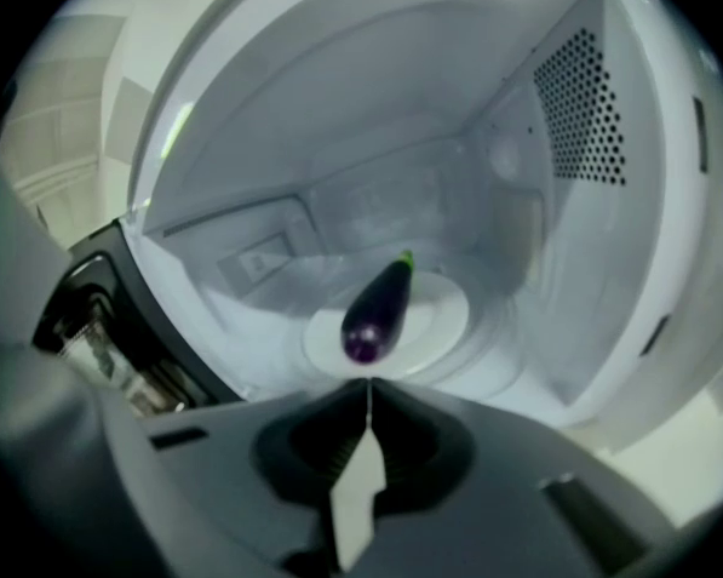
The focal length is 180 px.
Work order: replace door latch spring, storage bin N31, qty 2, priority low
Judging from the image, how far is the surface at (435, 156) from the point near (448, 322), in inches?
8.1 in
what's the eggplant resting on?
The eggplant is resting on a white plate.
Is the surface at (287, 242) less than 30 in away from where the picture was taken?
yes
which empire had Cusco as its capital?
Cusco was the capital of the Inca Empire.
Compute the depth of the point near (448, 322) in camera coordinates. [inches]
5.6 in
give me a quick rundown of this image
A wrist or gripper camera looks into an open microwave with a purple eggplant lying inside, and the gripper's dark fingers are at the bottom of the frame.
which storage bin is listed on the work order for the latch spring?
The latch spring is listed in storage bin N31.
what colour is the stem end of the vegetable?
Bright green
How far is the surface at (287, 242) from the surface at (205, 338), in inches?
7.2 in
